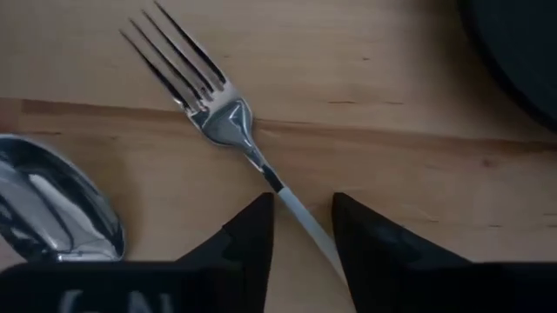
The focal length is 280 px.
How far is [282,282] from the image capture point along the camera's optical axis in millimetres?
108

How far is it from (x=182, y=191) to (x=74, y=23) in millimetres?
74

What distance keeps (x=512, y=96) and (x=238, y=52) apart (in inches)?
3.84

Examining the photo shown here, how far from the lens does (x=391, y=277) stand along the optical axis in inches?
2.47

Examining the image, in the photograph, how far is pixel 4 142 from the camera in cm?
9.4

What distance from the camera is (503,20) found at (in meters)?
0.092

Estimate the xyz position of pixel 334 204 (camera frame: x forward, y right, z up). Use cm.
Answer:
(10.1, 1.9, -1.6)

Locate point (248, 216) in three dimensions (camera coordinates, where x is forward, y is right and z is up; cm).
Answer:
(8.1, -0.9, -1.7)

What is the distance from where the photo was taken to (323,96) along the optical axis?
0.107 m

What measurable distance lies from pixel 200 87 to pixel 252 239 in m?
0.062

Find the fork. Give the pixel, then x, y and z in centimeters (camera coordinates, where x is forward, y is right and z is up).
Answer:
(227,122), at (10.0, -1.9, 1.3)

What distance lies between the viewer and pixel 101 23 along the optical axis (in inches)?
4.05

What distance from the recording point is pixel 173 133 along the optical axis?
0.104 m

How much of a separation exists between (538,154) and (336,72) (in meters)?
0.084

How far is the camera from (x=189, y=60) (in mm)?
103
